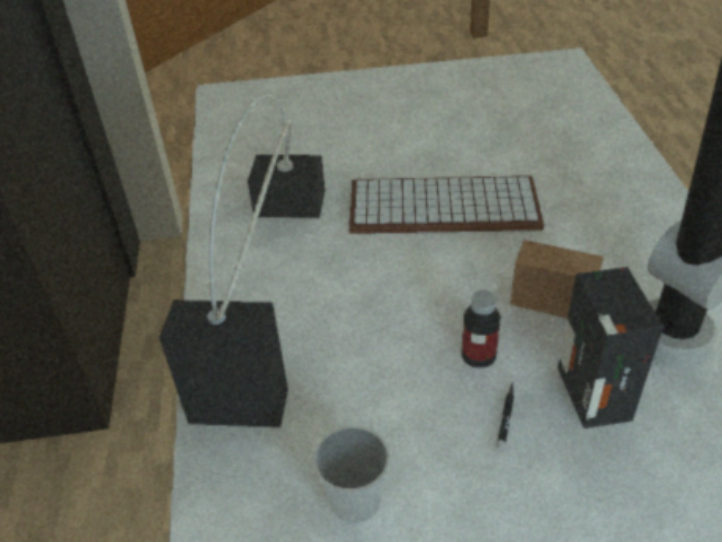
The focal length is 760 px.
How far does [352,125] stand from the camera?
142.2 cm

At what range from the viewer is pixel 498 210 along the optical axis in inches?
46.72

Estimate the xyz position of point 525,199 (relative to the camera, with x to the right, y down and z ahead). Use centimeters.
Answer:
(26.2, -11.4, 120.4)

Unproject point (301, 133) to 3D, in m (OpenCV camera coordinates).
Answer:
(-0.109, -0.254, 1.410)

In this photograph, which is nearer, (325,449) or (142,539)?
(325,449)

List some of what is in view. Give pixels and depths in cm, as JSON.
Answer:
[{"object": "cup", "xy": [352, 468], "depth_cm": 85.0}, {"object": "keyboard", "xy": [445, 205], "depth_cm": 120.2}, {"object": "box", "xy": [549, 276], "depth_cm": 99.5}, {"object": "bottle", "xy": [481, 330], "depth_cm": 92.7}]

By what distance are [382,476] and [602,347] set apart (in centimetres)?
27.0

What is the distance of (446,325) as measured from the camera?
3.391ft

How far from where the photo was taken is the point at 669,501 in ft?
2.697

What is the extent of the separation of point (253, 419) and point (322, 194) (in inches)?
17.66

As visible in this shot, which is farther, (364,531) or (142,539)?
(142,539)

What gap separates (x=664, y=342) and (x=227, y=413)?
21.54 inches

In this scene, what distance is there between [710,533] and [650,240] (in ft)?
1.584

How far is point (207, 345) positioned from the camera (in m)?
0.828

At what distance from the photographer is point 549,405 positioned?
0.926 m

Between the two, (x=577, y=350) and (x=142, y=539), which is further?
(x=142, y=539)

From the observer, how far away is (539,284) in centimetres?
101.0

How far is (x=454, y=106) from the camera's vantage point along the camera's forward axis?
57.33 inches
